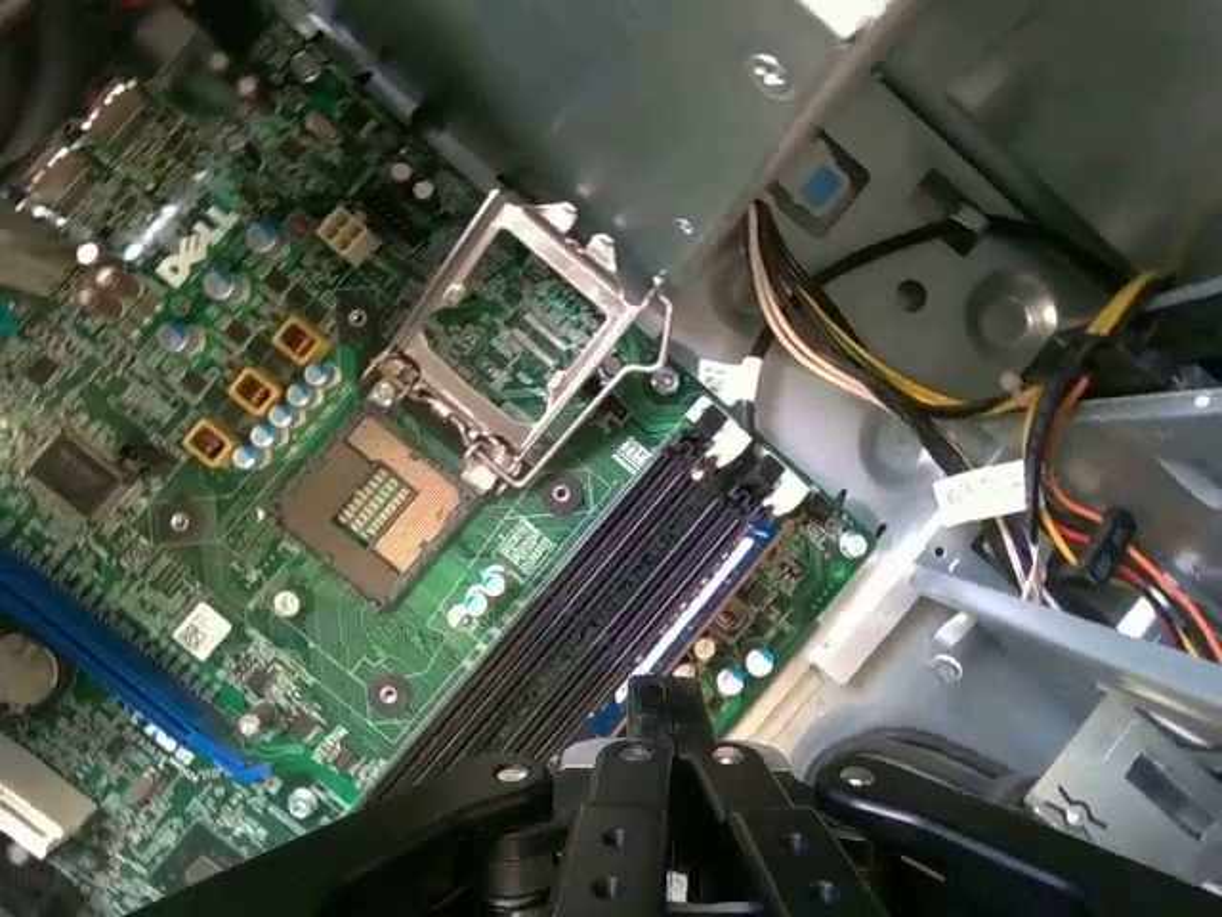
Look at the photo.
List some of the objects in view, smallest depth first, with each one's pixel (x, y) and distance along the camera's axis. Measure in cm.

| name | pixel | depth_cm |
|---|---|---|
| blue expansion slot | [29, 597] | 19.6 |
| green computer motherboard | [193, 447] | 20.0 |
| blue expansion slot | [694, 618] | 20.1 |
| metal CPU socket bracket | [505, 449] | 20.7 |
| black RAM slot | [642, 616] | 21.0 |
| black RAM slot | [667, 486] | 21.0 |

